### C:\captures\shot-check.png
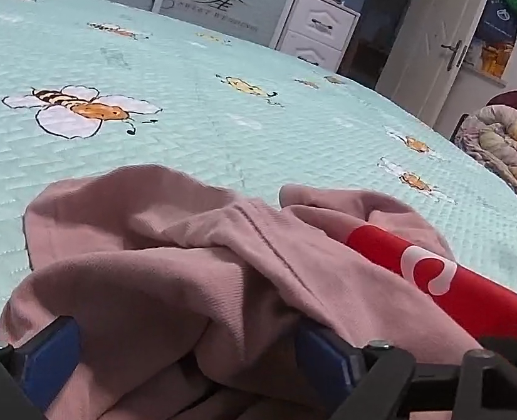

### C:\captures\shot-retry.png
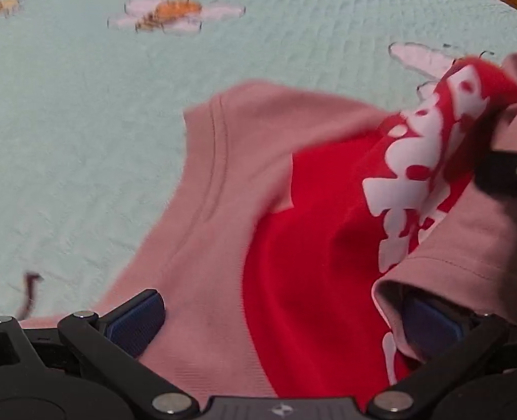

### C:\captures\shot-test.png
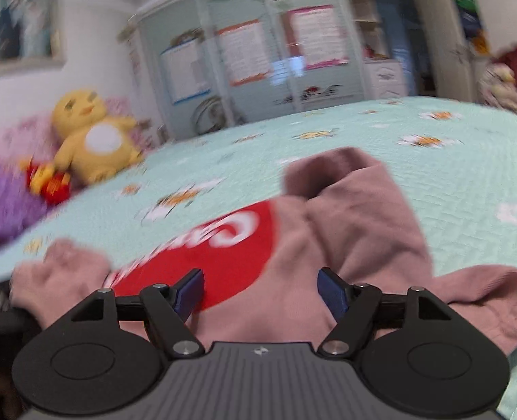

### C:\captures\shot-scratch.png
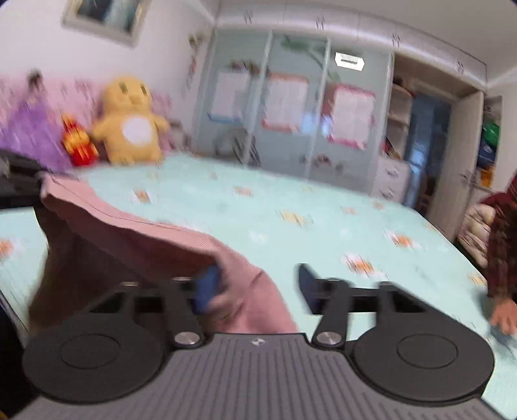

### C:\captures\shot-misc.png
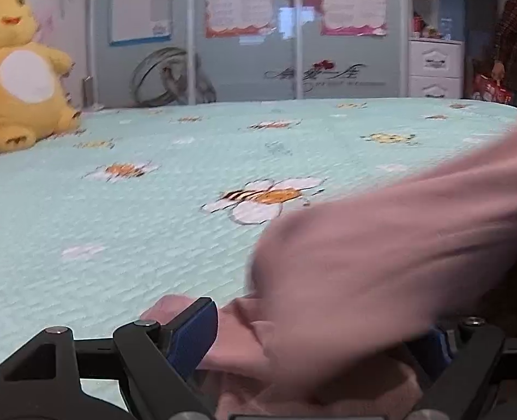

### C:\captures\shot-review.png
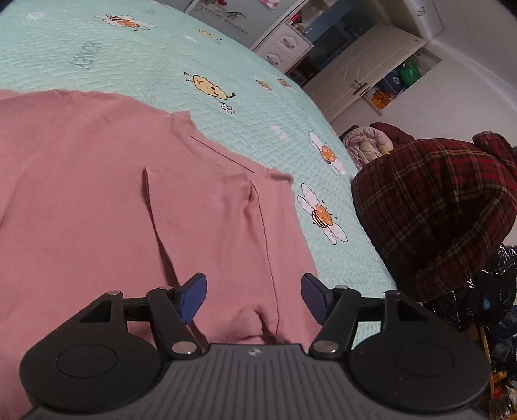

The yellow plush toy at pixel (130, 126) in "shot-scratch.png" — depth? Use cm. 124 cm, roughly.
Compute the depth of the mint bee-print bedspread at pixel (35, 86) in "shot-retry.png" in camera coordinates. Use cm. I'd estimate 27 cm.
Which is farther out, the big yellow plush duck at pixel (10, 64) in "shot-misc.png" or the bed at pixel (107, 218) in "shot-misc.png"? Farther: the big yellow plush duck
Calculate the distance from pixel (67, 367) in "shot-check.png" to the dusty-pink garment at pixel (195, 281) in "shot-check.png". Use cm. 4 cm
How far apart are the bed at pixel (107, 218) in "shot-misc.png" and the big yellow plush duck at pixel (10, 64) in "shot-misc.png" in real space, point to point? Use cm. ~90 cm
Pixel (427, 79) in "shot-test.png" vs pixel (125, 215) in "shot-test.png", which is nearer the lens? I'd say pixel (125, 215) in "shot-test.png".
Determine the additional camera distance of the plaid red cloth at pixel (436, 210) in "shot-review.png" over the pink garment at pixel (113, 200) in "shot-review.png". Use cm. 31 cm behind.
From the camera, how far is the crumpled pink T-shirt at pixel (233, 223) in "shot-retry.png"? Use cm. That's 18 cm.
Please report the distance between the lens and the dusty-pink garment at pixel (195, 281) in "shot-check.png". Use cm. That's 13 cm.
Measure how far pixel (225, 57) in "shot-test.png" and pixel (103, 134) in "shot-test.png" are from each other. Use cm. ~154 cm
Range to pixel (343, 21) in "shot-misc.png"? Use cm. 229 cm.
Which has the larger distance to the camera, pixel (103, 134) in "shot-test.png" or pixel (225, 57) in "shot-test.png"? Pixel (225, 57) in "shot-test.png".
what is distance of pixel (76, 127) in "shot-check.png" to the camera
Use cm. It's roughly 41 cm from the lens.
